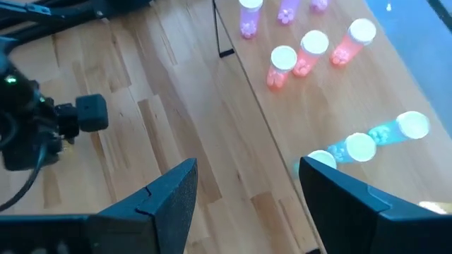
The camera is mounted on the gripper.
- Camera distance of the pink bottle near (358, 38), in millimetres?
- That's 238mm.
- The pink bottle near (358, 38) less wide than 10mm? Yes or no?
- No.
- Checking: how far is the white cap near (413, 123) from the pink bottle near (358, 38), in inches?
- Straight line: 3.9in.
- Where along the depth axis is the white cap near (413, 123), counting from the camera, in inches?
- 8.4in, roughly.
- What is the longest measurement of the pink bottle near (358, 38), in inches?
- Around 2.4in, longest side.
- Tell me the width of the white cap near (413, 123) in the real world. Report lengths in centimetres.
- About 2.7cm across.
